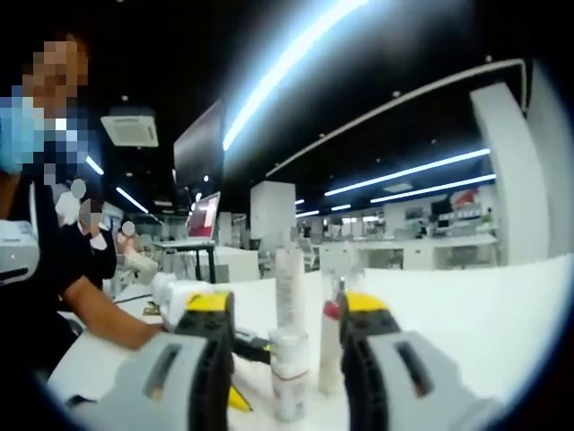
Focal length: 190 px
(1) Compute the depth of point [384, 208] in camera coordinates.
A) 17.3 ft
B) 9.4 ft
Solution: A)
(2) Which of the small bottle @ [287, 368] or point [343, 180] is the shorter distance from the camera?
A) the small bottle @ [287, 368]
B) point [343, 180]
Solution: A)
(3) Who is nearer to the camera, point [152, 133] or point [215, 67]?
A) point [215, 67]
B) point [152, 133]
Solution: A)
